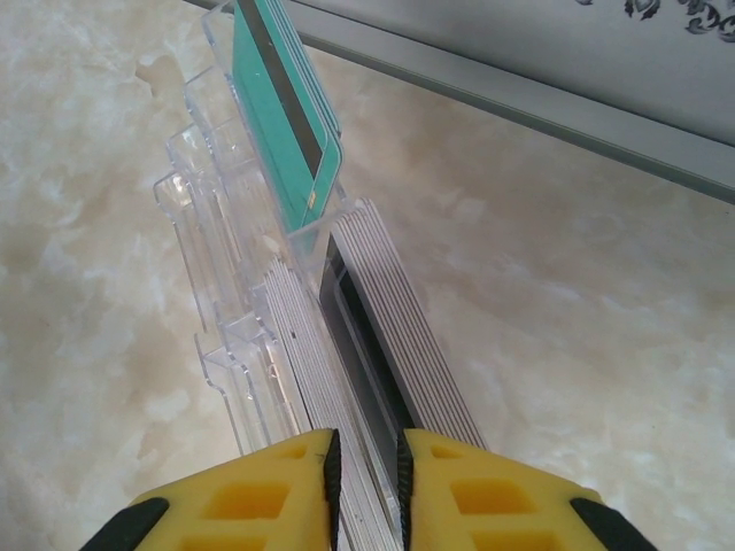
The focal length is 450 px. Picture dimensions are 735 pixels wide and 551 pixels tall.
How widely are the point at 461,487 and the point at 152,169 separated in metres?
0.278

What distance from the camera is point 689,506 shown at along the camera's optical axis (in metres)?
0.175

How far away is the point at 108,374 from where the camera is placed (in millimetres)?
251

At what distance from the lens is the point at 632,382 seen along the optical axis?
0.624 ft

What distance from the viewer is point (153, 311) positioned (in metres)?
0.254

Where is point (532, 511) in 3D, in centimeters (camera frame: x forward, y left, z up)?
(6.2, -2.3, -3.2)

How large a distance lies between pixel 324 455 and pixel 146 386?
0.664 ft

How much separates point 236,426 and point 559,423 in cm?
15.3

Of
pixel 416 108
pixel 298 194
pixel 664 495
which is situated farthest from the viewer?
pixel 416 108

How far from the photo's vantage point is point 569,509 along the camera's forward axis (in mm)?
60

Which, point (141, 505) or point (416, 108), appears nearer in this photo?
point (141, 505)

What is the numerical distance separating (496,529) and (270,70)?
141 millimetres

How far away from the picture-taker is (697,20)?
0.589 ft

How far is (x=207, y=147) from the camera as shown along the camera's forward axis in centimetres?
27.4

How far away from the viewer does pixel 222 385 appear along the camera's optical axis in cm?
23.3

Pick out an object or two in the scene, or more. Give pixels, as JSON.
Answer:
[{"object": "clear tray", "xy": [218, 230]}]

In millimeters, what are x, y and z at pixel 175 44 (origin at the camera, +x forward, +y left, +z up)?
(303, 130, 160)

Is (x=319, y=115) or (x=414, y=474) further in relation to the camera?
(x=319, y=115)
